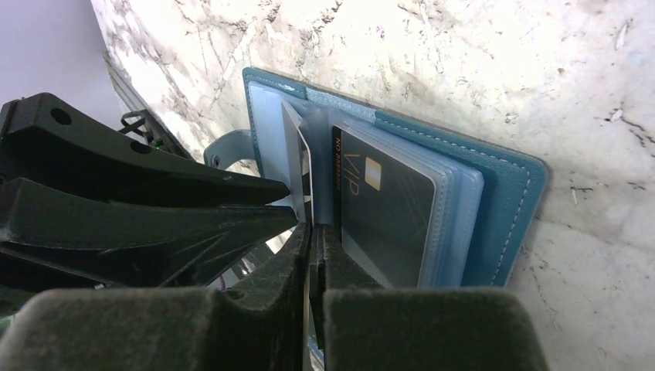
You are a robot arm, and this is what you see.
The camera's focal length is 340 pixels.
**Question:** are your jaws right of the card holder at x=514, y=173?
**Answer:** no

**Question:** If you use the card holder at x=514, y=173 as a reference, is the black VIP card at x=383, y=191 on the left or the right in the photo?
**Answer:** left

